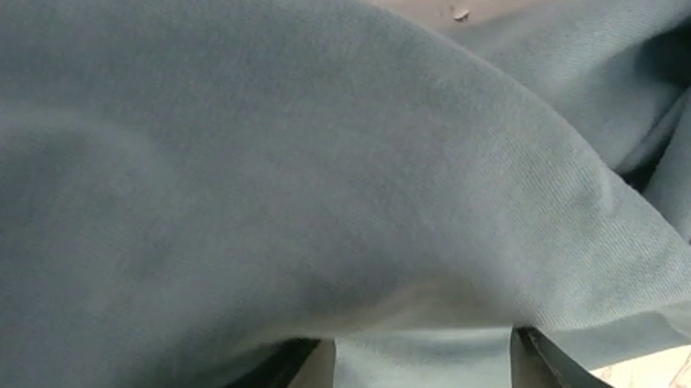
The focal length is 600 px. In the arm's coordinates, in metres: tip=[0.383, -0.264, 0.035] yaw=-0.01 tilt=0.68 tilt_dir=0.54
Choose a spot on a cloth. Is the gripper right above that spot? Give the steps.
Cloth: pixel (199, 159)
Where the gripper would land: (401, 324)
Error right in the picture ≈ -0.044 m
Error up in the picture ≈ 0.058 m
Picture right, in the arm's axes = (cos(yaw), sin(yaw)) = (cos(-0.01), sin(-0.01)) = (1.000, -0.010)
Picture up, in the arm's axes = (-sin(yaw), cos(yaw)) = (0.010, 1.000)
Move = error right × picture right + error up × picture up = -0.044 × (1.000, -0.010) + 0.058 × (0.010, 1.000) = (-0.043, 0.058) m
New position = tip + move = (0.383, -0.264) + (-0.043, 0.058) = (0.340, -0.206) m
Distance to move = √((-0.043)² + 0.058²) = 0.072 m
Lined up (within 0.02 m)? 0.072 ≥ 0.02, so no
